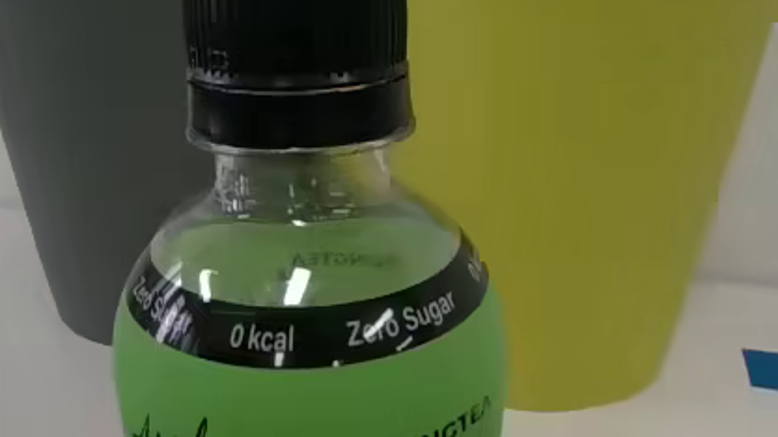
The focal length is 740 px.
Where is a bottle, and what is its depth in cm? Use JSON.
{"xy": [310, 396], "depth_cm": 9.1}
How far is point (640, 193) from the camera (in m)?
0.296
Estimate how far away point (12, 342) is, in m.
0.415
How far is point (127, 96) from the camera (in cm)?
33.4
